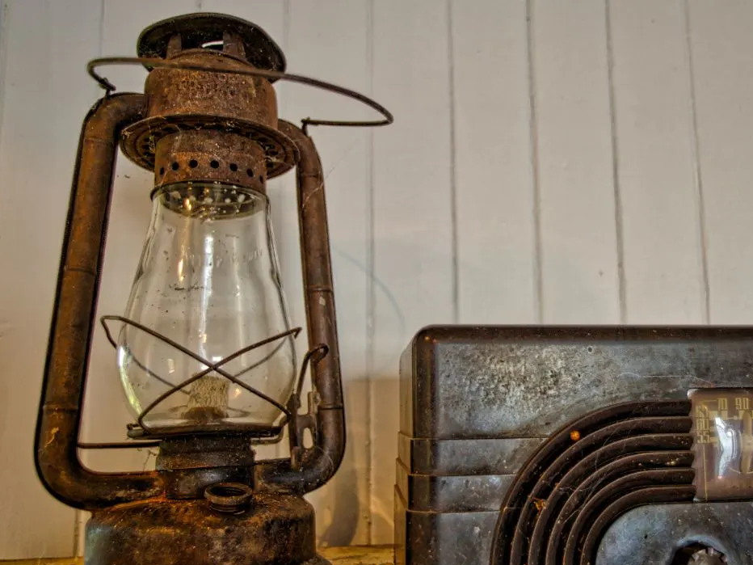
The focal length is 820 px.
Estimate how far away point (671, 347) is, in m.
0.468
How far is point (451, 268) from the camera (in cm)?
69.8
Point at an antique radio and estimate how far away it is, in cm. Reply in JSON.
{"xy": [624, 473], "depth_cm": 46.0}
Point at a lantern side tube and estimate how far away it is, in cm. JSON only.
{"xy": [81, 320], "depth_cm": 48.2}
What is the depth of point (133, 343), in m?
0.511
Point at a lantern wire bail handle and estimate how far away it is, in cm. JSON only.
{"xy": [250, 73], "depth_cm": 45.6}
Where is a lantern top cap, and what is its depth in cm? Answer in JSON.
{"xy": [212, 38], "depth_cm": 50.7}
